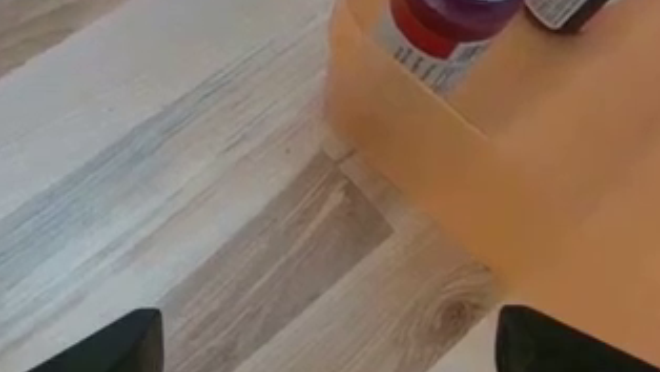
Query: Does the tray at (606, 112) sit beyond the 60cm mark from the camera?
Result: nope
Query: What's the depth to the point at (604, 28)?
Result: around 30.6cm
Query: What's the distance between the point at (642, 295) and the tray at (606, 112)?
Result: around 7.6cm
Query: Does the gap between the lens and the point at (621, 114) exceed 13cm?
Result: yep
Query: What distance separates the point at (589, 62) from the camera?
Result: around 29.8cm
Query: Has the point at (318, 80) got more than 66cm of space between it and the camera?
Result: nope
Query: Less than 10cm between the lens and the point at (642, 295)?
Result: nope
Query: How far off is the point at (246, 265) from whoever took this picture?
Result: around 23.4cm
